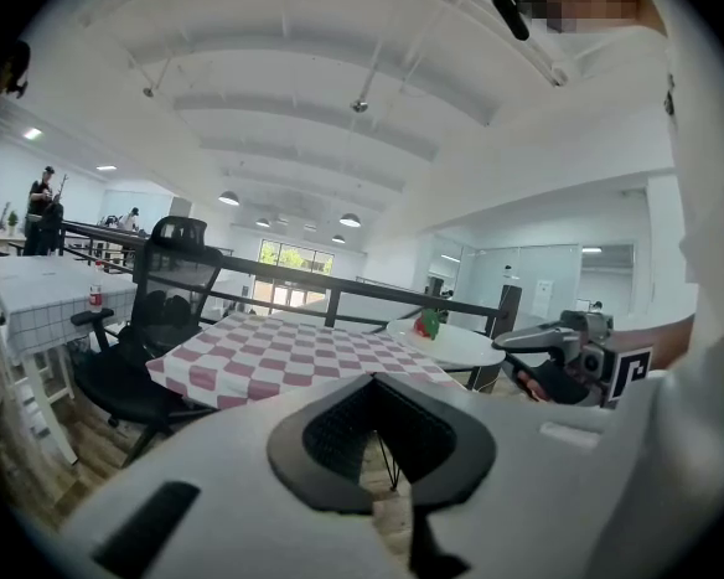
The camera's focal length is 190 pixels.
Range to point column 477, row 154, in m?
2.237 m.

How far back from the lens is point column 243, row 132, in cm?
316.9 cm.

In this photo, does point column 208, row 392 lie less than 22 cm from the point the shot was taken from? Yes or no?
No.

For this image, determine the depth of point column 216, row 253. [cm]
89.6 cm.

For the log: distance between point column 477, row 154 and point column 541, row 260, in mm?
2464 mm.

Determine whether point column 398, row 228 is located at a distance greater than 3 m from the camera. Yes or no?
Yes.

